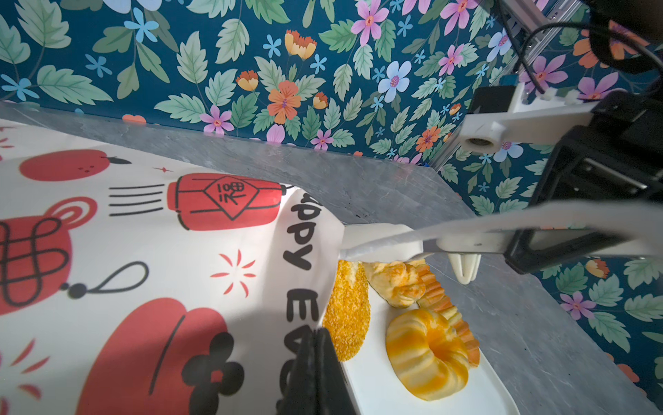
**Question:** What's the as-the-crow-flies distance from point column 399, row 114 to point column 226, row 302? Answer in inches. Return JSON.
**Answer:** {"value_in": 25.2}

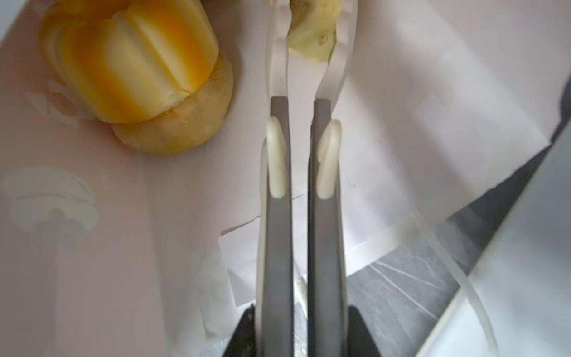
**Question:** What's the as-the-crow-flies distance from point column 442, row 280 to point column 405, row 311? Answer in inches. Return JSON.
**Answer:** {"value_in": 1.0}

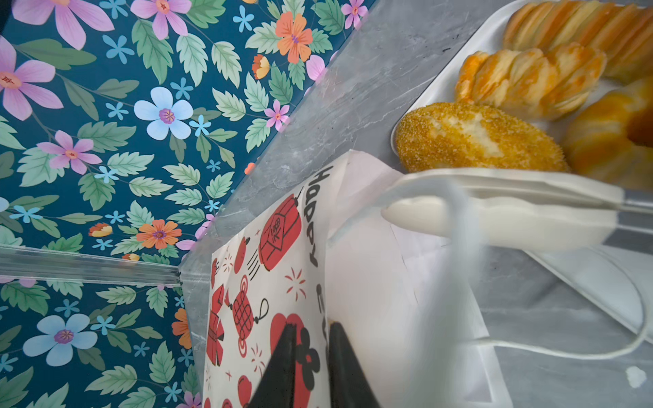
**Question:** What's the as-the-crow-flies distance from point column 69, row 285 to point column 146, row 240? Answer in inches. Return JSON.
**Answer:** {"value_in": 5.7}

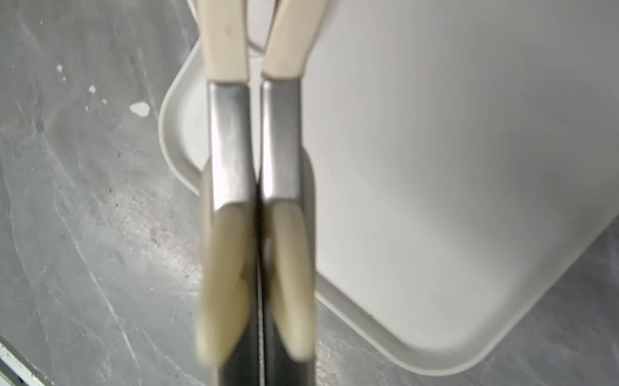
**Question:** What's the as-the-crow-flies distance from point column 151, row 305 to point column 497, row 297? Answer in inches. Return JSON.
**Answer:** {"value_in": 8.1}

